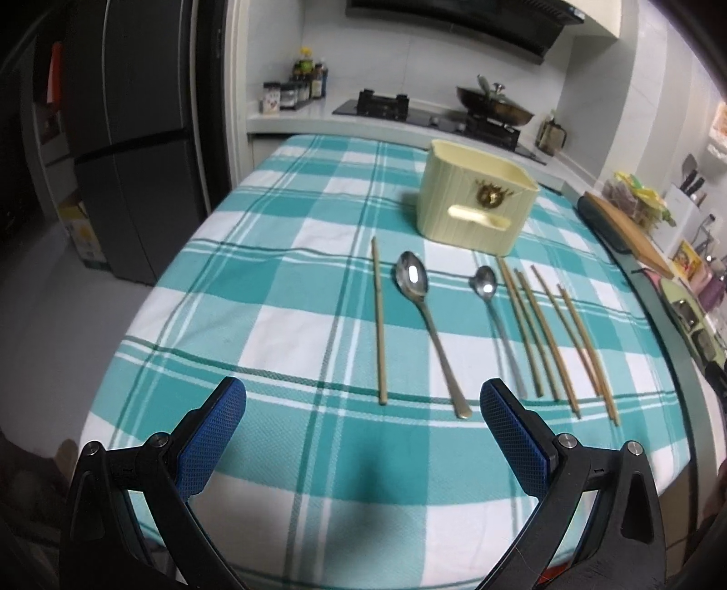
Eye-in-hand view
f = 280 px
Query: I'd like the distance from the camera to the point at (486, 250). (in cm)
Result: 39.5
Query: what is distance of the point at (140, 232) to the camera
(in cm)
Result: 93.2
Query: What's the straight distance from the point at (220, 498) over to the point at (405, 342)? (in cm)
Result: 22.2
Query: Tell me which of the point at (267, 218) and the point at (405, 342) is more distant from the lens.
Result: point at (267, 218)
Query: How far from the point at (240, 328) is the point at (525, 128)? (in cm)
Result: 151.0
